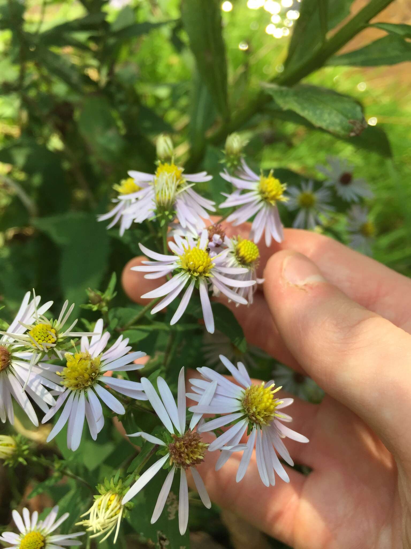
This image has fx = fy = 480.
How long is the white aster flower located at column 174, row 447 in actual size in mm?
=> 31
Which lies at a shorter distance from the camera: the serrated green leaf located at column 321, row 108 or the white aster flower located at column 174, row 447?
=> white aster flower
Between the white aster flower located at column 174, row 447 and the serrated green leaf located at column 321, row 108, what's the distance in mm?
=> 88
